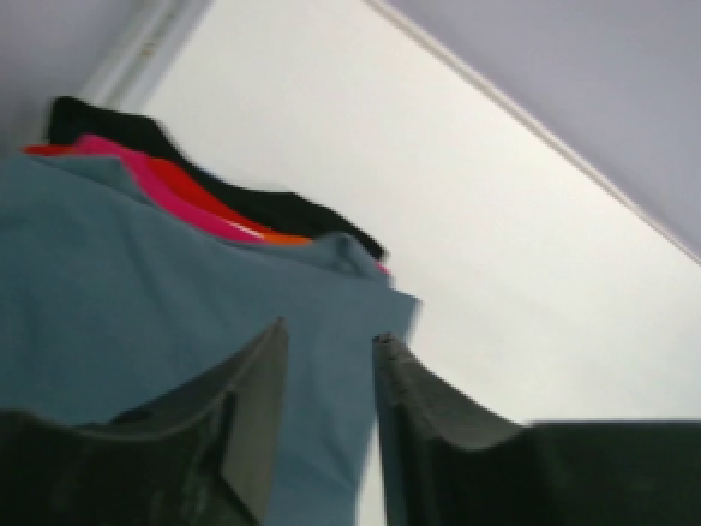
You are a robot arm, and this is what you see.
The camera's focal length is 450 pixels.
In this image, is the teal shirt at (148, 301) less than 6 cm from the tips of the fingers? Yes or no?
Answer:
no
